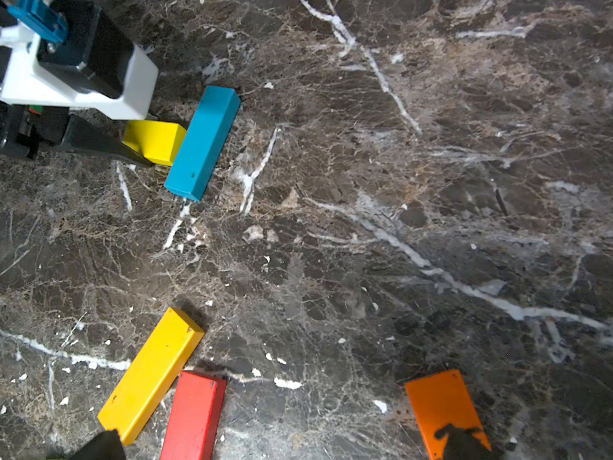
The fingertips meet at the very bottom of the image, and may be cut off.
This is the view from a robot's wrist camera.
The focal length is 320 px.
<question>Are you pointing at the orange block seen at x=437, y=400 closely enough that the miss is under 5 cm? (yes/no)</question>
<answer>no</answer>
<question>What's the approach-axis offset to the orange block seen at x=437, y=400 from the fingertips?</question>
<answer>roughly 6.0 cm</answer>
